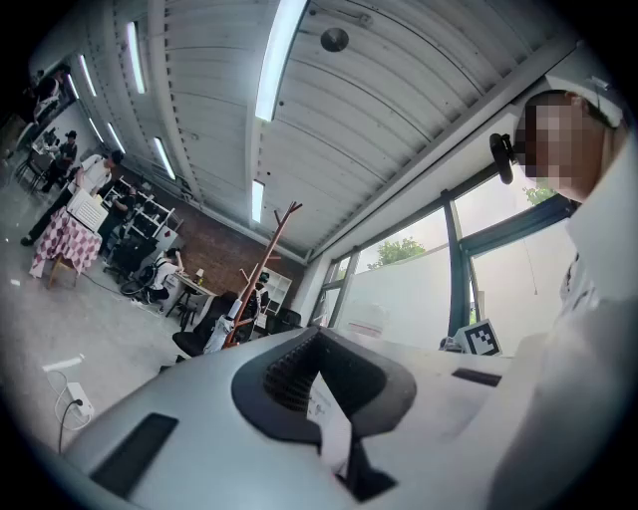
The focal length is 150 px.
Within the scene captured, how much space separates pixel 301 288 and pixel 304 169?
275.6cm

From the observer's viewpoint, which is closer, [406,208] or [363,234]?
[406,208]

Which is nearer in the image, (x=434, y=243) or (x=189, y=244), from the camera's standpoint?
(x=434, y=243)

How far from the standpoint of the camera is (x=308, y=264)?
438.0 centimetres

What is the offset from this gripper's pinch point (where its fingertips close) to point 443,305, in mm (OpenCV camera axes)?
(957, 334, 825)

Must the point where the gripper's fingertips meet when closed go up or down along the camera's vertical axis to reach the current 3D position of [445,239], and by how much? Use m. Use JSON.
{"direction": "up", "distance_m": 0.200}

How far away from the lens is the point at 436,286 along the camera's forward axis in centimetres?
106.9

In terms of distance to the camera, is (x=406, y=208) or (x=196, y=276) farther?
(x=196, y=276)

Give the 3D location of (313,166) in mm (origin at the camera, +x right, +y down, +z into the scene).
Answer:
(-62, -1252, 1948)

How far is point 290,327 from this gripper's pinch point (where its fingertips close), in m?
1.86

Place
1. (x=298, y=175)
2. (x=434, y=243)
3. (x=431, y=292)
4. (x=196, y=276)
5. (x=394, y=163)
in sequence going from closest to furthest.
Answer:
(x=431, y=292)
(x=434, y=243)
(x=394, y=163)
(x=298, y=175)
(x=196, y=276)

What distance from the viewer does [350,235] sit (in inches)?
99.47

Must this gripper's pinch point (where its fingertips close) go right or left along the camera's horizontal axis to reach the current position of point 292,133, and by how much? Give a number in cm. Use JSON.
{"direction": "left", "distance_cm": 32.7}

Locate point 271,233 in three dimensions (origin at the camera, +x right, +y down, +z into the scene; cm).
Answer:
(-135.4, -63.7, 427.9)

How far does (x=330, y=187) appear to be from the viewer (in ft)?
7.14

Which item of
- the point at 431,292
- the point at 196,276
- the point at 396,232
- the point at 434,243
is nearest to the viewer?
the point at 431,292

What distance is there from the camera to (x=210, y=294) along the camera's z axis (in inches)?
121.32

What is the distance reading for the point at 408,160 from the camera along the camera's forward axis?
1.40 m

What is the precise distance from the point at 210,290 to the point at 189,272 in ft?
2.51

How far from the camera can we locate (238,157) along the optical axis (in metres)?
2.15

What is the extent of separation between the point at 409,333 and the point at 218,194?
15.194 feet

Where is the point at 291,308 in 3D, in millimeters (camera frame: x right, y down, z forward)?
(-681, 1378, 3750)

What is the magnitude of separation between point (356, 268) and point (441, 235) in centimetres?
146.8

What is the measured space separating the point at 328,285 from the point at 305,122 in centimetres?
273.5

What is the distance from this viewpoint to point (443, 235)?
47.10 inches

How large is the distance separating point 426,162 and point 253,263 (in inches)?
162.79

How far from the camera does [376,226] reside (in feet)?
6.91
